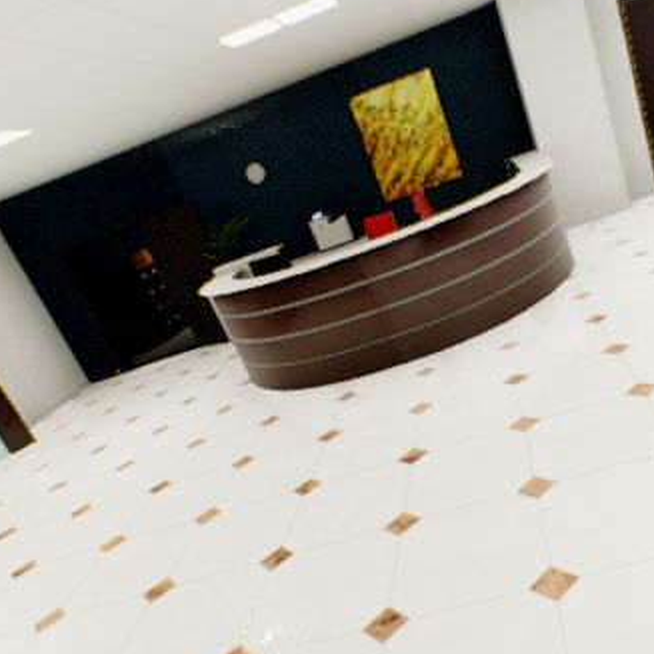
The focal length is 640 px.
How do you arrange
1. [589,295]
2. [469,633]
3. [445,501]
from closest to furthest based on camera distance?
[469,633]
[445,501]
[589,295]

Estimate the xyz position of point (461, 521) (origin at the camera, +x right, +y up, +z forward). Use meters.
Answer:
(0.70, -1.00, 3.15)

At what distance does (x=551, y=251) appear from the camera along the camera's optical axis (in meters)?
6.21

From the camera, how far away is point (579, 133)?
27.1ft

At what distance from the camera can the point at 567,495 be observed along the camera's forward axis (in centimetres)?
296

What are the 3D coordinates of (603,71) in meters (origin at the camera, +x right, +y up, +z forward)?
(3.72, 3.40, 8.34)

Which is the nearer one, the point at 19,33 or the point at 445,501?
the point at 445,501

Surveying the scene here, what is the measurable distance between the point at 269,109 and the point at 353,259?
4.55 metres

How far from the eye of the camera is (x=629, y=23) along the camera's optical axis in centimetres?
820

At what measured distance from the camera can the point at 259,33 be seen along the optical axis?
575cm

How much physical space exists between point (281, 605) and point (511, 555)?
46.6 inches

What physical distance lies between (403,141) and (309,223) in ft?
5.71

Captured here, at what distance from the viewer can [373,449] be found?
14.5 ft

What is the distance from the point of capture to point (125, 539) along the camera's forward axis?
4730 millimetres

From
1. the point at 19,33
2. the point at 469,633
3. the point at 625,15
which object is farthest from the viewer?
the point at 625,15

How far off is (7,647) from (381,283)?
3.70 metres

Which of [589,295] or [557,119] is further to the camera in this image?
[557,119]

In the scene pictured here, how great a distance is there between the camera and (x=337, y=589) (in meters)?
3.07

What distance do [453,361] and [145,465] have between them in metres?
2.98

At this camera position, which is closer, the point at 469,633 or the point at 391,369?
the point at 469,633

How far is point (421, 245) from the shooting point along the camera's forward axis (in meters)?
5.63

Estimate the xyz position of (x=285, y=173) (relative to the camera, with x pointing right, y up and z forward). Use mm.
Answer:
(-496, 2164, 9675)

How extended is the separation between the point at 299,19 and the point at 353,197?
3.95m
